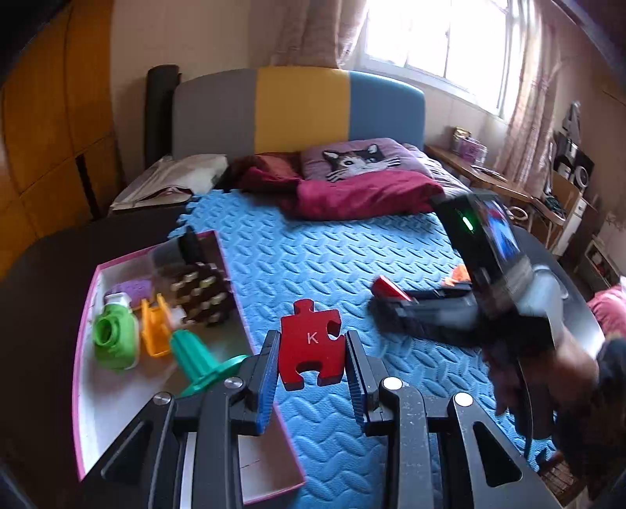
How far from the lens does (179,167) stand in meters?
0.624

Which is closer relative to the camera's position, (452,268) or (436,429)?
(436,429)

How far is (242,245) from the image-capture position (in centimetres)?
32.9

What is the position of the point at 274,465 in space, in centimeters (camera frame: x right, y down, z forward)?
(-2.8, 14.5, 13.7)

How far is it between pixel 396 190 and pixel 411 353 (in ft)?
0.971

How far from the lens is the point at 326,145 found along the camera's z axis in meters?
0.835

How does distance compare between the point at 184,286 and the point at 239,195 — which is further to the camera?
the point at 239,195

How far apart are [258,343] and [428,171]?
2.224ft

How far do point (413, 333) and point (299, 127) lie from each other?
928mm

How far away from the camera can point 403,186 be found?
40.6cm

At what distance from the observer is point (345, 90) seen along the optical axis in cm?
76.7

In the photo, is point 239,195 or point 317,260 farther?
point 239,195

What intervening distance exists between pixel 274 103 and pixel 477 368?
101.9 cm

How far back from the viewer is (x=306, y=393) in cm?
18.7

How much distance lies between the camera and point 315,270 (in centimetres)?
30.0

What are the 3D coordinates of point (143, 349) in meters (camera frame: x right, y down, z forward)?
(-0.171, 0.078, 0.193)

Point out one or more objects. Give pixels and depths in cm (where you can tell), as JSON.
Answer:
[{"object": "teal cone", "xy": [196, 358], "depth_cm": 16.2}, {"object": "pink-rimmed tray", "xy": [88, 341]}, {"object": "dark studded block", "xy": [200, 294], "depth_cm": 19.9}, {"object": "blue foam mat", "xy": [313, 259], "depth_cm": 31.7}, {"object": "red cylinder", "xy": [385, 288], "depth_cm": 25.5}]

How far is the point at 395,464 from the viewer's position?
4.3 centimetres
